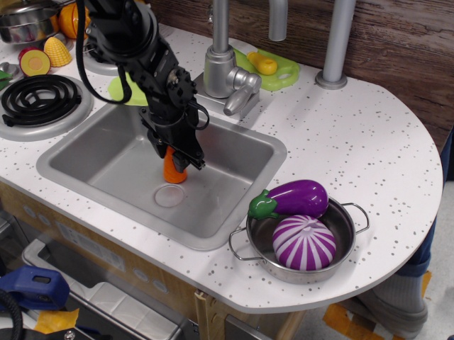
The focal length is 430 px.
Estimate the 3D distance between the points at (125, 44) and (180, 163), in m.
0.214
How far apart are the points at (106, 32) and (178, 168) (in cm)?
25.3
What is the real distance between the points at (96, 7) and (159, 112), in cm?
17.9
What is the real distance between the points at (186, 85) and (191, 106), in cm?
5.0
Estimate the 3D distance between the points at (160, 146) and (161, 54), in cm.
19.5
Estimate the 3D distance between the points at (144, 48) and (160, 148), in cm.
23.9
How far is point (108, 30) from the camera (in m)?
0.292
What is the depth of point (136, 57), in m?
0.320
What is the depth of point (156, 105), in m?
0.432
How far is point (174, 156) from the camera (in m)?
0.502
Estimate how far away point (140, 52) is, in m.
0.316
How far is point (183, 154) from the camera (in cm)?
50.0
